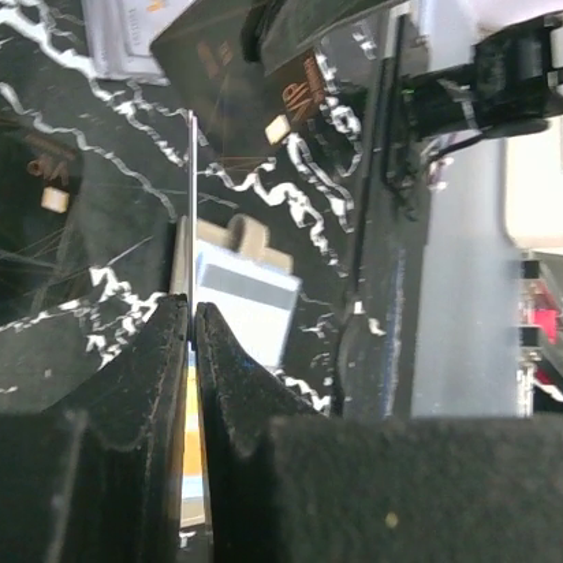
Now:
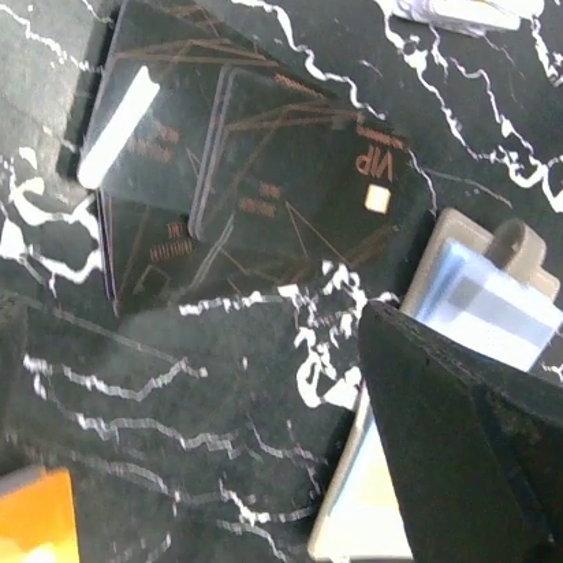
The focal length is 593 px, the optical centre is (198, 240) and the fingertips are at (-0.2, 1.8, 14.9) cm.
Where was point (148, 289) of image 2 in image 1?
out of view
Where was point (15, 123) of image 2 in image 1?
out of view
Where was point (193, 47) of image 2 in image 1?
out of view
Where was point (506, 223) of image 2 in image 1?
[233, 219]
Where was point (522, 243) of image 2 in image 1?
[246, 231]
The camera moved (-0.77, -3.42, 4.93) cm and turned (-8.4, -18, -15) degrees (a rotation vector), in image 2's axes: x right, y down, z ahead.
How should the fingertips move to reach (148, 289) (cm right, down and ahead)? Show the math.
In image 1: out of view, so can't triangulate
Depth ≈ 18.8 cm
Right of the camera = (x - centre x) * depth / focal length = (148 - 198) * 18.8 / 593 = -1.6 cm
Down from the camera = (y - centre y) * depth / focal length = (289 - 240) * 18.8 / 593 = 1.6 cm
Offset = (right, down, depth) - fingertips = (-1.6, 1.6, 18.8) - (-0.2, 1.8, 14.9) = (-1.4, -0.2, 3.9) cm
Between the fingers? no
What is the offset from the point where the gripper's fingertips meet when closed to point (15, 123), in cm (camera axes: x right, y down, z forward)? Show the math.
In image 1: out of view, so can't triangulate
Depth ≈ 16.1 cm
Right of the camera = (x - centre x) * depth / focal length = (15 - 198) * 16.1 / 593 = -5.0 cm
Down from the camera = (y - centre y) * depth / focal length = (123 - 240) * 16.1 / 593 = -3.2 cm
Offset = (right, down, depth) - fingertips = (-5.0, -3.2, 16.1) - (-0.2, 1.8, 14.9) = (-4.8, -5.0, 1.2) cm
Between the fingers? no
